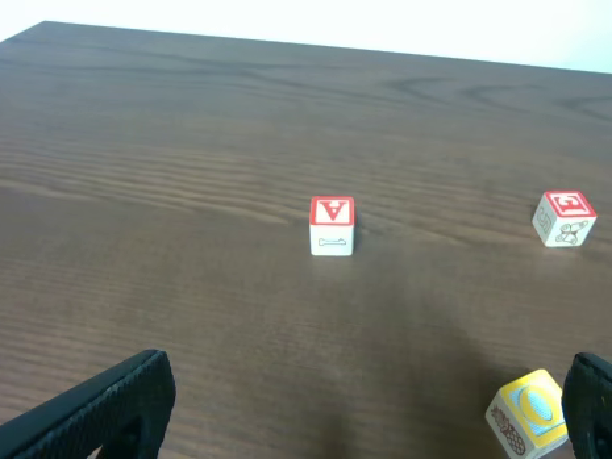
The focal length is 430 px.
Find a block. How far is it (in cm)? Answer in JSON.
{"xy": [565, 215], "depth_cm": 30.8}
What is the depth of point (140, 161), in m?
0.378
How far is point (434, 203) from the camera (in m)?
0.356
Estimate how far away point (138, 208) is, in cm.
33.3
